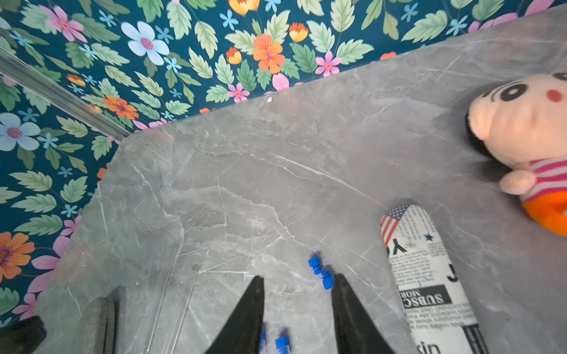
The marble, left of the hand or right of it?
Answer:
Horizontally, the marble is offset from the gripper to the left.
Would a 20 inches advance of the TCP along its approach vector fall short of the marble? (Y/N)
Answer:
N.
